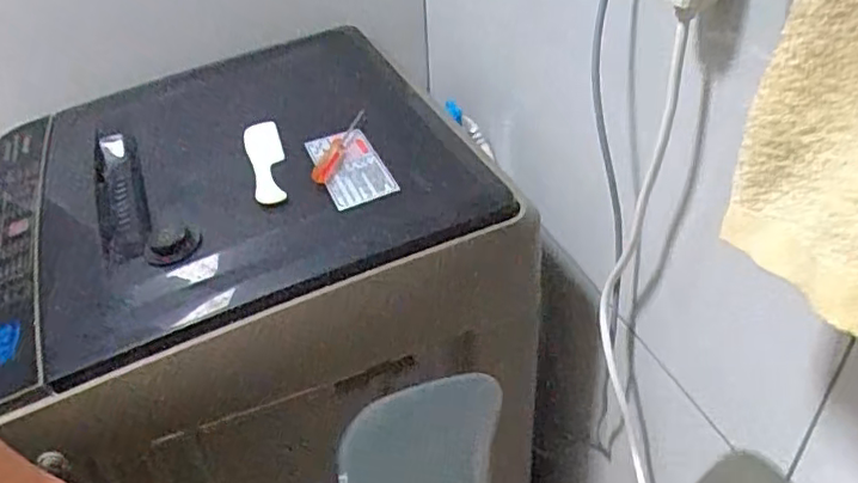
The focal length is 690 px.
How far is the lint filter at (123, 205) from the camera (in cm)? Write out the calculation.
Opposite edges: (111, 134), (130, 260)
Actual size ~ 13.7 cm
Size in the image = sqrt((130 - 111)**2 + (260 - 134)**2) = 127 px
Distance = focal length * actual size / size in the image = 690 * 13.7 / 127 = 74.4 cm
